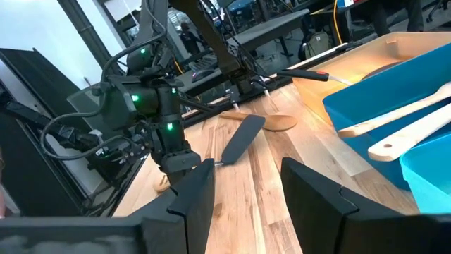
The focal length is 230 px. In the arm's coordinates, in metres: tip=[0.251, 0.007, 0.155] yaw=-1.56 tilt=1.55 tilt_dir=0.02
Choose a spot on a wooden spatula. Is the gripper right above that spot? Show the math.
Wooden spatula: at (395, 144)
Where the gripper would land: below the image
Offset right in the image ≈ 0.114 m
Offset up in the image ≈ 0.099 m
Image right, in the arm's axes = (cos(yaw), sin(yaw)) = (cos(-1.56), sin(-1.56)) = (0.011, -1.000)
Image up, in the arm's axes = (-sin(yaw), cos(yaw)) = (1.000, 0.011)
Move = offset right · image right + offset up · image up = 0.114 · (0.011, -1.000) + 0.099 · (1.000, 0.011) = (0.100, -0.113) m
New position = tip + move = (0.251, 0.007) + (0.100, -0.113) = (0.351, -0.106) m
Length of the move = √(0.100² + (-0.113)²) = 0.151 m
Lined up (within 0.02 m)? 0.151 ≥ 0.02, so no
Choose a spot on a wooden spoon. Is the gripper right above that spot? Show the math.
Wooden spoon: at (279, 123)
Where the gripper would land: below the image
Offset right in the image ≈ 0.033 m
Offset up in the image ≈ 0.402 m
Image right, in the arm's axes = (cos(yaw), sin(yaw)) = (cos(-1.56), sin(-1.56)) = (0.011, -1.000)
Image up, in the arm's axes = (-sin(yaw), cos(yaw)) = (1.000, 0.011)
Move = offset right · image right + offset up · image up = 0.033 · (0.011, -1.000) + 0.402 · (1.000, 0.011) = (0.402, -0.029) m
New position = tip + move = (0.251, 0.007) + (0.402, -0.029) = (0.653, -0.022) m
Length of the move = √(0.402² + (-0.029)²) = 0.403 m
Lined up (within 0.02 m)? 0.403 ≥ 0.02, so no
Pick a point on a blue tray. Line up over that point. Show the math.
Blue tray: at (406, 83)
Where the gripper would land: below the image
Offset right in the image ≈ 0.250 m
Offset up in the image ≈ 0.290 m
Image right, in the arm's axes = (cos(yaw), sin(yaw)) = (cos(-1.56), sin(-1.56)) = (0.011, -1.000)
Image up, in the arm's axes = (-sin(yaw), cos(yaw)) = (1.000, 0.011)
Move = offset right · image right + offset up · image up = 0.250 · (0.011, -1.000) + 0.290 · (1.000, 0.011) = (0.293, -0.247) m
New position = tip + move = (0.251, 0.007) + (0.293, -0.247) = (0.544, -0.240) m
Length of the move = √(0.293² + (-0.247)²) = 0.383 m
Lined up before the move (within 0.02 m)? 0.383 ≥ 0.02, so no
